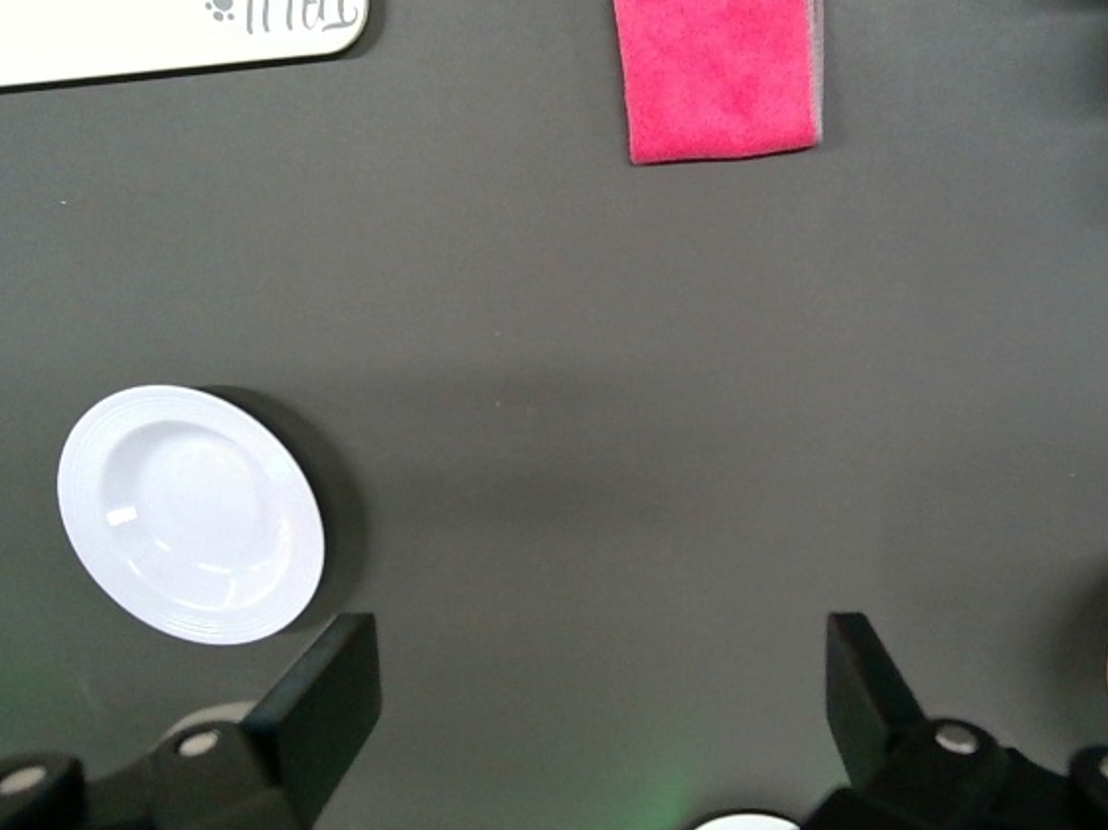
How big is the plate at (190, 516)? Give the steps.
True size: about 22.1 cm
Edge pixels: (88, 411), (295, 618)
Size in pixels = sqrt((295 - 88)^2 + (618 - 411)^2) = 293 px
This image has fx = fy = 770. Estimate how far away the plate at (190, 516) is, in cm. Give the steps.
Distance = focal length * true size / size in pixels = 770 * 22.1 / 293 = 58.1 cm
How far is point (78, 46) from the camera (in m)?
0.524
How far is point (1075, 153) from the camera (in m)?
0.465
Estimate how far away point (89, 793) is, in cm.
10.6
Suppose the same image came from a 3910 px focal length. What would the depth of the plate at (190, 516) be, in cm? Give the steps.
Distance = focal length * true size / size in pixels = 3910 * 22.1 / 293 = 294.9 cm
